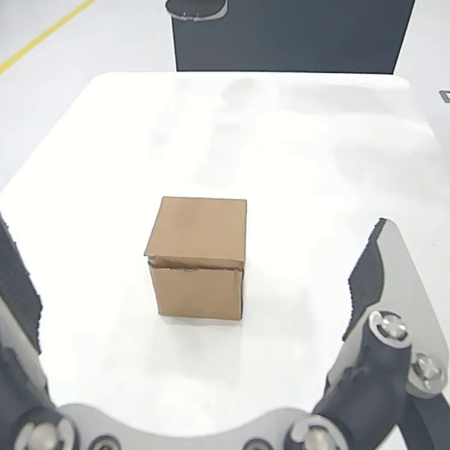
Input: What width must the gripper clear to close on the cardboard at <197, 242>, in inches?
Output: Looks like 3.1 in.
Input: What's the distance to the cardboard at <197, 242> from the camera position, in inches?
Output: The depth is 11.9 in.
